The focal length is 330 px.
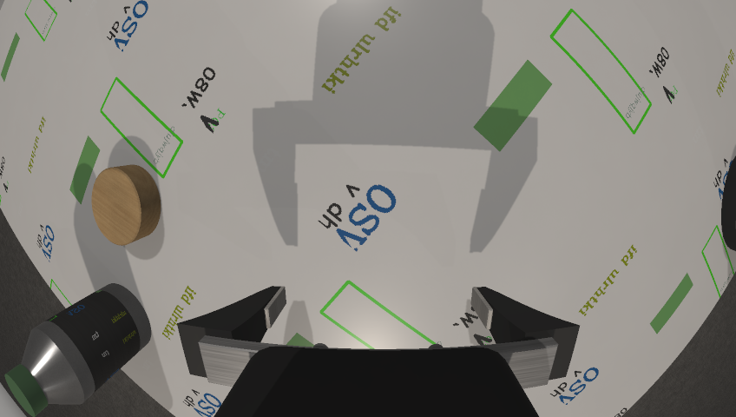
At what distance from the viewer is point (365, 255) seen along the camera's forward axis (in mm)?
177

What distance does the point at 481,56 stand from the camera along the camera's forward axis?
15.3cm

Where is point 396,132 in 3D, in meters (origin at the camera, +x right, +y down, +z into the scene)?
(0.014, -0.039, 0.164)

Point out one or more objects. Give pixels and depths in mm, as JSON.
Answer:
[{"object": "cylinder", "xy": [126, 203], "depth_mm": 159}, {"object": "bottle", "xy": [80, 349], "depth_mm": 130}]

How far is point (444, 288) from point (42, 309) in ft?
7.82

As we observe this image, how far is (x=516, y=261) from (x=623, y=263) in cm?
8.3

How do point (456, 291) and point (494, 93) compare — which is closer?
point (494, 93)

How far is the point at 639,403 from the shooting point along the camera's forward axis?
1.09 meters

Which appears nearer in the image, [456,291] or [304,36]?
[304,36]

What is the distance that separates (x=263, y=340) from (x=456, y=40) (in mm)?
211

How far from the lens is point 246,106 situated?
0.543 ft

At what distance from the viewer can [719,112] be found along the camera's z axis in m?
0.14

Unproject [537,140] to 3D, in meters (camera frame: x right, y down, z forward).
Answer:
(0.092, -0.037, 0.159)

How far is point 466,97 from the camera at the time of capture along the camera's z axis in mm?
158

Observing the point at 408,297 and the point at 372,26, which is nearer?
the point at 372,26

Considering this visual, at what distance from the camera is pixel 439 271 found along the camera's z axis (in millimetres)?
176

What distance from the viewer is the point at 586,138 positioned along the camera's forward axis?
156mm

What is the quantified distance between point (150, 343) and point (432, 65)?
0.28m
